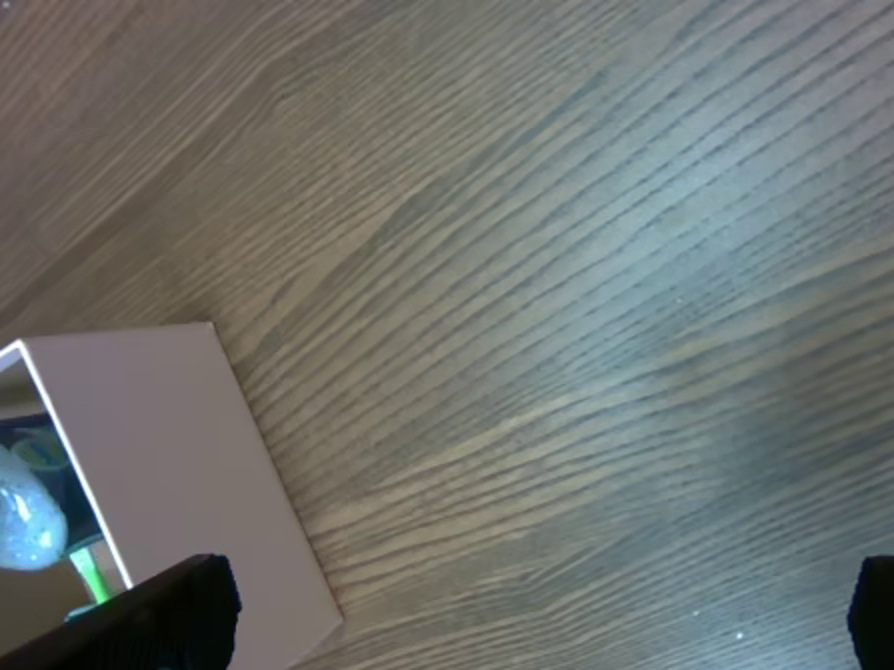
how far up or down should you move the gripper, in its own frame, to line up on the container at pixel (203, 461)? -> down: 10.9 centimetres
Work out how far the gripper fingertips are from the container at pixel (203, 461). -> approx 28.1 centimetres
